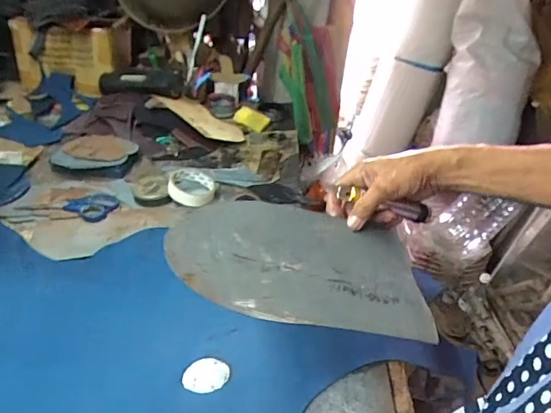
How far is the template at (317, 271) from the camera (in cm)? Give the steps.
Opposite edges: (163, 247), (418, 285)
Real span: about 26.2 cm
Span in pixels = sqrt((418 - 163)^2 + (285 - 247)^2) = 258 px
Focal length: about 450 px
Distance from the camera = focal length * real span / span in pixels = 450 * 26.2 / 258 = 45.7 cm
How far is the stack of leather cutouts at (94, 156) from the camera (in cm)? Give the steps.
Opposite edges: (52, 152), (136, 159)
Real span: about 18.0 cm
Span in pixels = sqrt((136 - 52)^2 + (159 - 152)^2) = 84 px
Distance from the camera = focal length * real span / span in pixels = 450 * 18.0 / 84 = 96.4 cm
